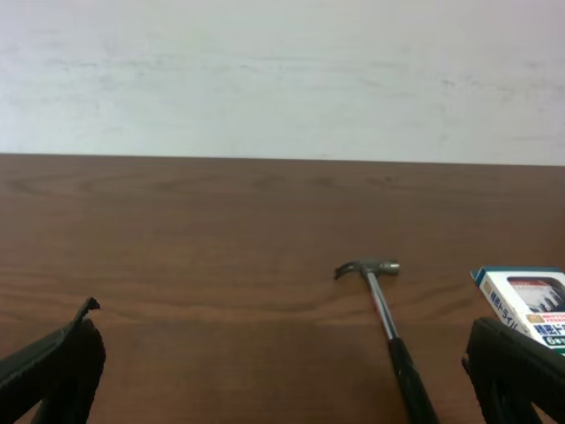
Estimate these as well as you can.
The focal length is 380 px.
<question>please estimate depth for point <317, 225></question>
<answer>0.457 m.</answer>
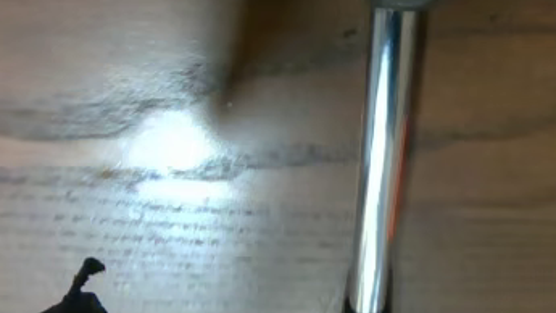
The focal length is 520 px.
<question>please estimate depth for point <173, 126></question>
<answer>0.128 m.</answer>
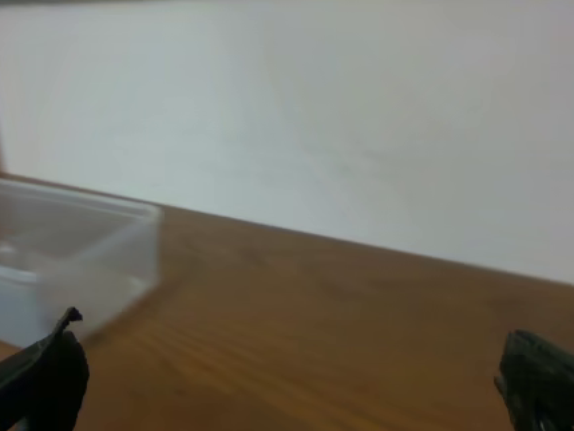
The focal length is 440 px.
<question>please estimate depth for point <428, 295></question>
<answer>0.528 m.</answer>
